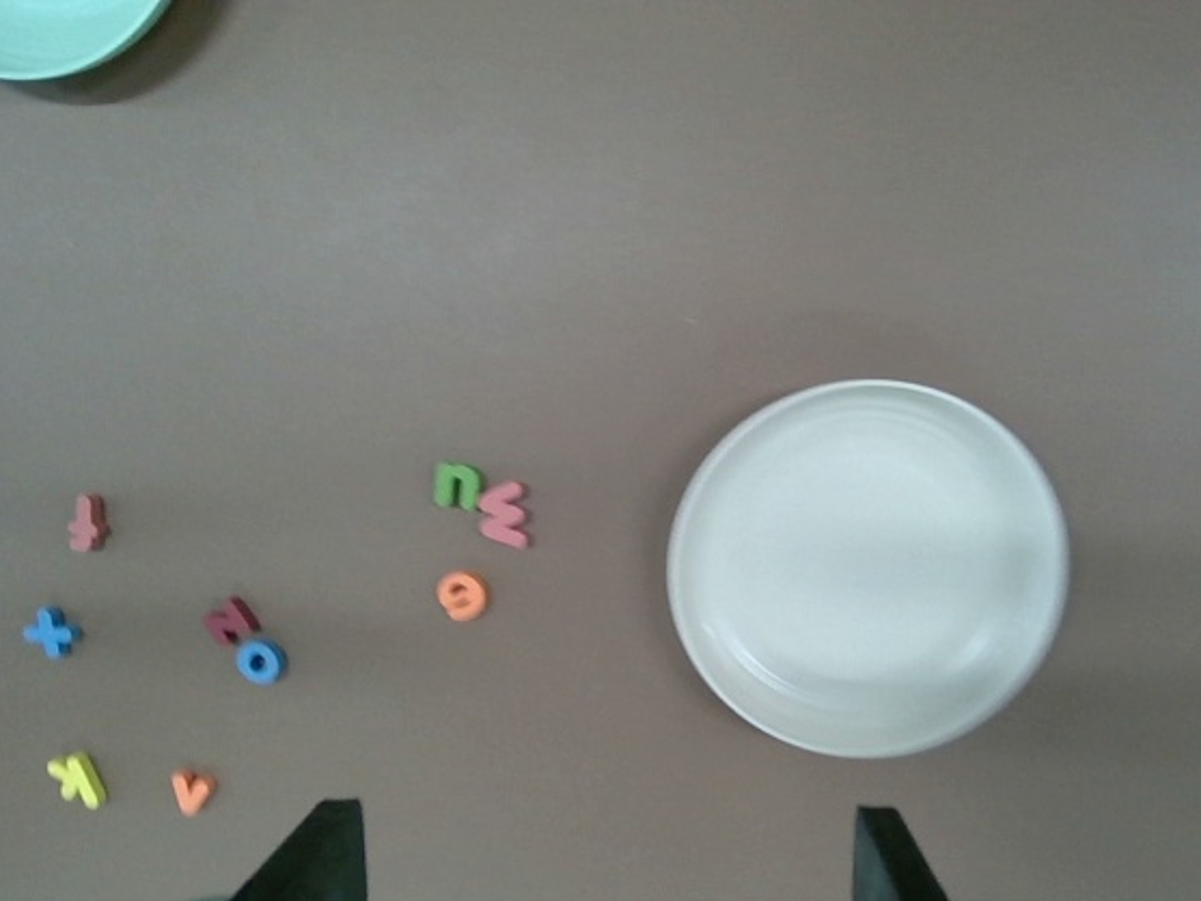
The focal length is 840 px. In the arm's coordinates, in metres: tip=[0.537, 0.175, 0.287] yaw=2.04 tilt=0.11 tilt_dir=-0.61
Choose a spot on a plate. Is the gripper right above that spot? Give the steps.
Plate: at (870, 555)
Where the gripper would land: (695, 547)
Error right in the picture ≈ 0.091 m
Error up in the picture ≈ -0.007 m
Picture right, in the arm's axes = (cos(yaw), sin(yaw)) = (cos(2.04), sin(2.04)) = (-0.452, 0.892)
Picture up, in the arm's axes = (-sin(yaw), cos(yaw)) = (-0.892, -0.452)
Move = error right × picture right + error up × picture up = 0.091 × (-0.452, 0.892) + (-0.007) × (-0.892, -0.452) = (-0.035, 0.084) m
Goal = tip + move = (0.537, 0.175) + (-0.035, 0.084) = (0.502, 0.259) m
Distance to move = √((-0.035)² + 0.084²) = 0.091 m
Lined up (within 0.02 m)? 0.091 ≥ 0.02, so no
